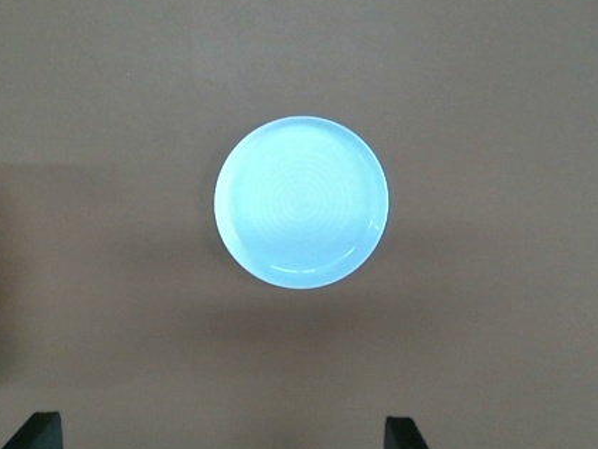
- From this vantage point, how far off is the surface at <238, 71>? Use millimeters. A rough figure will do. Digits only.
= 572
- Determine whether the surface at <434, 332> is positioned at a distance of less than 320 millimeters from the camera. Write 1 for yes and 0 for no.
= 0
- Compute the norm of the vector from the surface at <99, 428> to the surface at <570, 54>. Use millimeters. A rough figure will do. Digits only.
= 672
